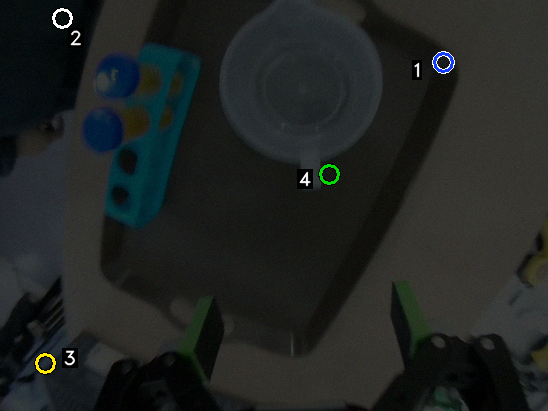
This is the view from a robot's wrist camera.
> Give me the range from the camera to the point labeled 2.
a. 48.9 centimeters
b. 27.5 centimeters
b
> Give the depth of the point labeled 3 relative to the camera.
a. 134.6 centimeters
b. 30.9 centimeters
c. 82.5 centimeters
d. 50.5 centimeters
a
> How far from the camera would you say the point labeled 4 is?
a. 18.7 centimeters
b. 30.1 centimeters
b
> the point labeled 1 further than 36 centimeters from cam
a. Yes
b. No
b
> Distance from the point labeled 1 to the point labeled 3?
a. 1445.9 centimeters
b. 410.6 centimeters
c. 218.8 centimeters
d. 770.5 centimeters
c
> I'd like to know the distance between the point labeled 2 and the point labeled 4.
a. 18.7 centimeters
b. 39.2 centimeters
b
